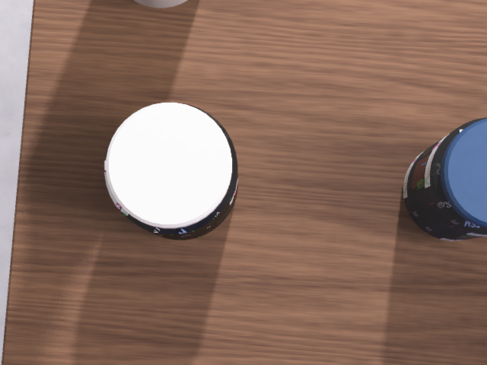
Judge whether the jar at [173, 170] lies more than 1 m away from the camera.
No

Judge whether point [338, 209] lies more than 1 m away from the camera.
No

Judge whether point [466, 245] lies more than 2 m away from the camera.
No

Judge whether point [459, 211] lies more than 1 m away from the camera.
No

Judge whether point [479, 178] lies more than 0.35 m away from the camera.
Yes

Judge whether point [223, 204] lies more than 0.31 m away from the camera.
Yes

